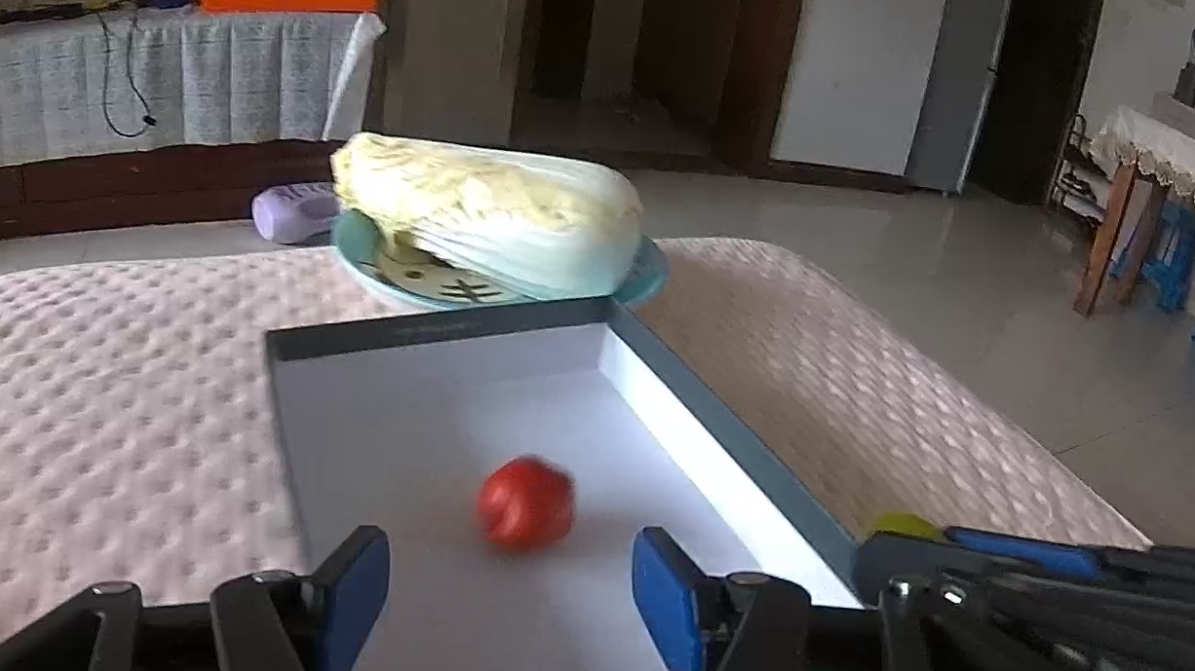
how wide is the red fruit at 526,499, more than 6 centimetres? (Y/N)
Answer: N
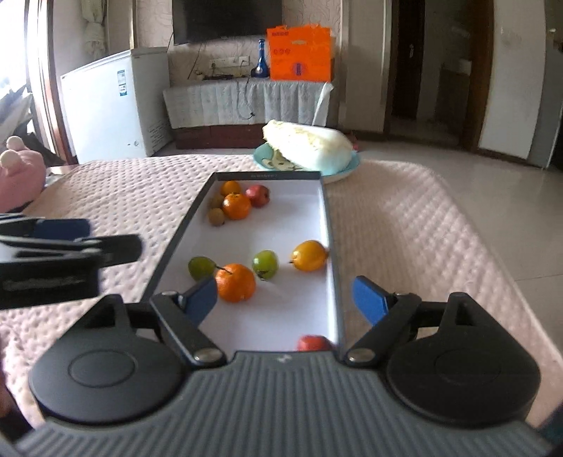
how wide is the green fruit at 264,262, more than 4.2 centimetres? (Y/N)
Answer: N
